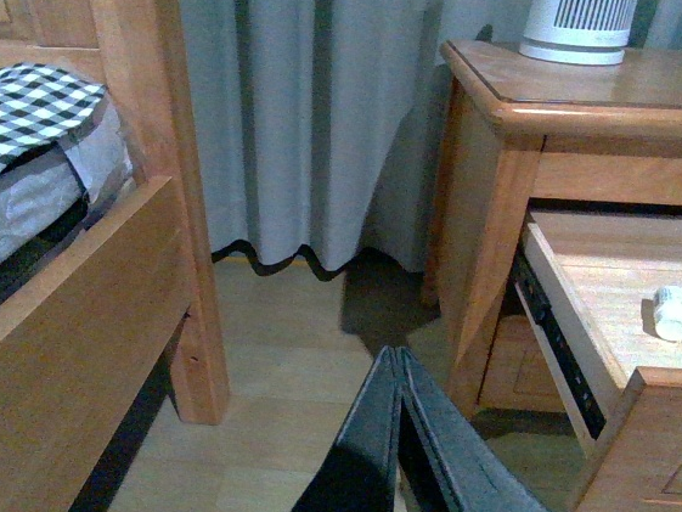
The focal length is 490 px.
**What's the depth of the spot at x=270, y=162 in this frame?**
915 mm or so.

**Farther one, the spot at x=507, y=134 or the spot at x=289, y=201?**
I'd go with the spot at x=289, y=201.

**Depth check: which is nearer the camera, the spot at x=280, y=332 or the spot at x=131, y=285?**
Should be the spot at x=131, y=285.

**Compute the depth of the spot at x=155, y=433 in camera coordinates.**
696 mm from the camera.

